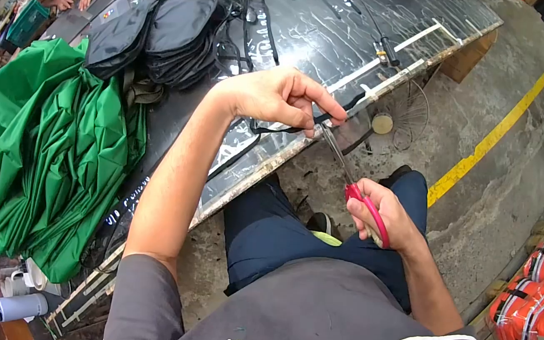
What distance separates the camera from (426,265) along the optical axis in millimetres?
314

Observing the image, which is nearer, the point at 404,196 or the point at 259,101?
the point at 259,101

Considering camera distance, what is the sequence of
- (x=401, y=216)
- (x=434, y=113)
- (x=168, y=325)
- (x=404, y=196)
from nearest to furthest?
1. (x=168, y=325)
2. (x=401, y=216)
3. (x=404, y=196)
4. (x=434, y=113)

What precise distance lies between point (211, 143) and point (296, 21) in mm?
486

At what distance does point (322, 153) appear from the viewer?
4.176ft

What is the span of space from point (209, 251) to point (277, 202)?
0.817 m

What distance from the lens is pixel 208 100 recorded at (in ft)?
1.020

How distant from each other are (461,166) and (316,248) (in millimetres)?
1146

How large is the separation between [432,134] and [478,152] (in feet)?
1.135

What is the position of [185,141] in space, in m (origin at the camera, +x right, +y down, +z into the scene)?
(-0.110, -0.037, 0.311)

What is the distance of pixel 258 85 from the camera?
30.1cm

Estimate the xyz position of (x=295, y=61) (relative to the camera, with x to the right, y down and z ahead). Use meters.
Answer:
(0.052, -0.265, 0.584)

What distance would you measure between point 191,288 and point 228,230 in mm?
869

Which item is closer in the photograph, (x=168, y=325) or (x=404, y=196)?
(x=168, y=325)

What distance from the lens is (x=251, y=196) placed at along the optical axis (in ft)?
2.048

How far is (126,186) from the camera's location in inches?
22.50

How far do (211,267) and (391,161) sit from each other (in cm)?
108.9

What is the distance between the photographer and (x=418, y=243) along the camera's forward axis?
0.319 metres

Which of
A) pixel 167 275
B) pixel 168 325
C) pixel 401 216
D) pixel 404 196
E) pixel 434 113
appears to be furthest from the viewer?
pixel 434 113

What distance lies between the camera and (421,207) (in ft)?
1.892

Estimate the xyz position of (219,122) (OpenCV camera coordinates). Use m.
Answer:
(-0.068, -0.061, 0.321)

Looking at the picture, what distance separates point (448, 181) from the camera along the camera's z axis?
1.141 metres

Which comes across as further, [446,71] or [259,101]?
[446,71]
